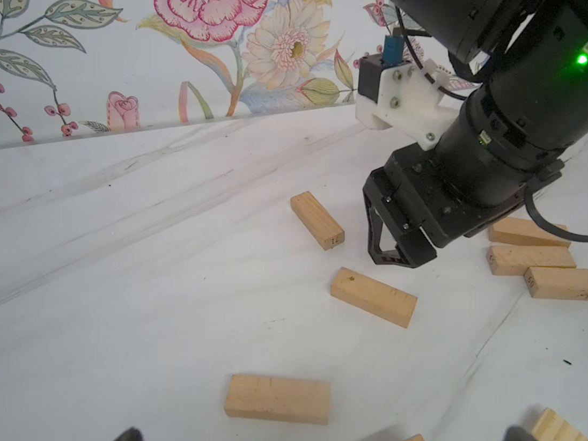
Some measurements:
the spot at pixel (252,423) camera depth: 26 centimetres.
nearer of the spot at pixel (522,374) and the spot at pixel (444,218): The spot at pixel (444,218).
the spot at pixel (208,71) / the spot at pixel (522,374) distance: 55 centimetres.
the spot at pixel (308,385) observed depth: 26 centimetres.
distance the spot at pixel (444,218) to the spot at pixel (342,156): 29 centimetres.
